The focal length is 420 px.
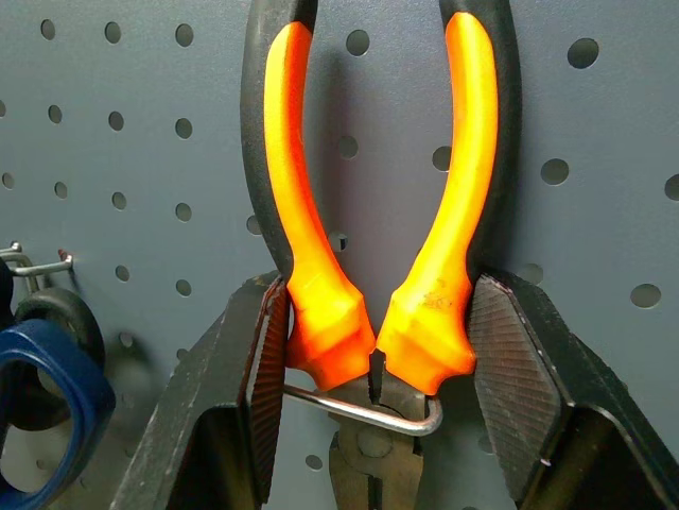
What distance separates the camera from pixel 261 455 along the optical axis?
6.8cm

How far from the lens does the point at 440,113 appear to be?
99mm

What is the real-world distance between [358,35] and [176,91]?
54 mm

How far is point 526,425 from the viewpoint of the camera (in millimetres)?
67

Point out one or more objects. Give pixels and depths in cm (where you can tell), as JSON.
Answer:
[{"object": "wire hook", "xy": [360, 411]}, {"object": "pliers", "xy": [427, 317], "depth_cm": 8.4}]

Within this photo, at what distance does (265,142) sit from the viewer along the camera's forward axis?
0.082 m

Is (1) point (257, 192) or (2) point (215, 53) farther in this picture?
(2) point (215, 53)

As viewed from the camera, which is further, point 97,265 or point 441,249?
point 97,265

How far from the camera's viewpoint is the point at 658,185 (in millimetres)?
92

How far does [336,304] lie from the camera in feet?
0.287

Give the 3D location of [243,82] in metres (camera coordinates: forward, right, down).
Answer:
(0.083, -0.018, -0.034)

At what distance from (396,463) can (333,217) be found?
6.3 centimetres

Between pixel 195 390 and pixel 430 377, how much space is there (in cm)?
4.8

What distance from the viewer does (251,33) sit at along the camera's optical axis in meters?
0.081

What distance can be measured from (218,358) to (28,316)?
4.33 inches

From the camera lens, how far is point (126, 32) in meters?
0.120

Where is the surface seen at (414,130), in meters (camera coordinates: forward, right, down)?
(0.102, 0.020, -0.030)
